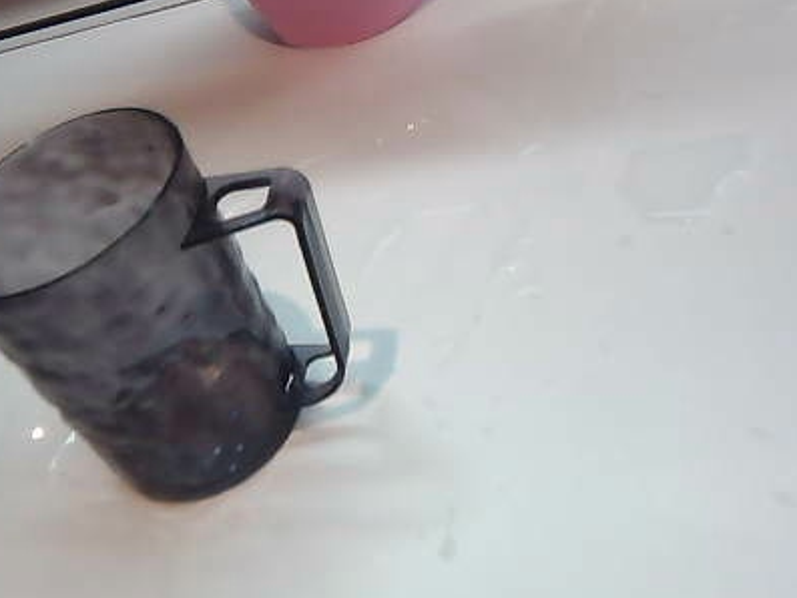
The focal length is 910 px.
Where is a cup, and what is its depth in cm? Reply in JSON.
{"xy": [111, 312], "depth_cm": 23.5}
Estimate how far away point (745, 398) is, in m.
0.24
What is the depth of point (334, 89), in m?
0.41
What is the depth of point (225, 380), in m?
0.27
